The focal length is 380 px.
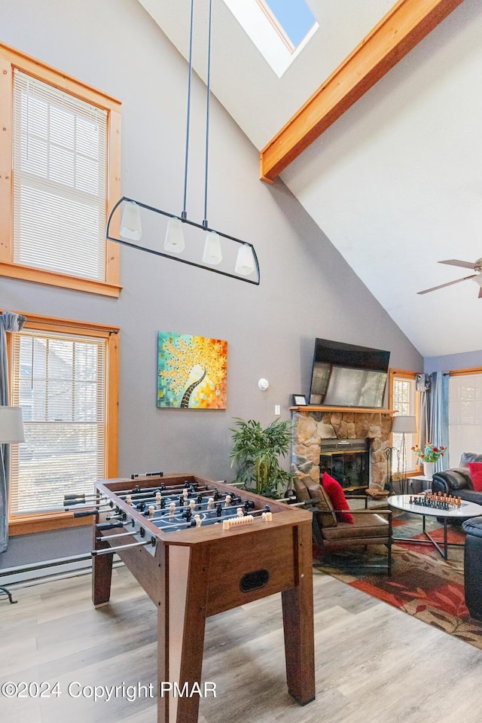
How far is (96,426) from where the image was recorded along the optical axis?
3.61 m

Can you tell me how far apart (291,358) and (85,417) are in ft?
8.79

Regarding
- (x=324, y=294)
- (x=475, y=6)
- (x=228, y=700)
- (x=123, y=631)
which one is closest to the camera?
(x=228, y=700)

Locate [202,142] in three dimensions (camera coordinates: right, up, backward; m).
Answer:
(-0.45, 2.56, -4.48)

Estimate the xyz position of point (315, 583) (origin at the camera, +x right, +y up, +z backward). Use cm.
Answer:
(60, -179, -309)

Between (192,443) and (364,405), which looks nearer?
(192,443)

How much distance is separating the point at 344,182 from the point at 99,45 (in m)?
3.03

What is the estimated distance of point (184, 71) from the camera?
440 centimetres

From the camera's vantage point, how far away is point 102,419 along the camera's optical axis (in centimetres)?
364

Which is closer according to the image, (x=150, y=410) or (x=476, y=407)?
(x=150, y=410)

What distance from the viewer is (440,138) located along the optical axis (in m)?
3.91

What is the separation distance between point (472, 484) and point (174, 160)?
5419 mm

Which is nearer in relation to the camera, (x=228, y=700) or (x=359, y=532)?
(x=228, y=700)

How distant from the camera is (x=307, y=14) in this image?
3.75 m

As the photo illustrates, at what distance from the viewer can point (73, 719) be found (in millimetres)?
1750

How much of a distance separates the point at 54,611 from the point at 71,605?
4.6 inches

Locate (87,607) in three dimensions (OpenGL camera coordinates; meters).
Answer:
(-1.09, -1.75, -2.72)

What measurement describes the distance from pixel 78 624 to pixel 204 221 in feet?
8.91

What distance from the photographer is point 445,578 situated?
319cm

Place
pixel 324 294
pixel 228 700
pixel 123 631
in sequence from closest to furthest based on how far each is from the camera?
pixel 228 700
pixel 123 631
pixel 324 294

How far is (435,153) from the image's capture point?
4.05m

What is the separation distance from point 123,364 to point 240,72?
3551 millimetres

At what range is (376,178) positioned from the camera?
456 centimetres
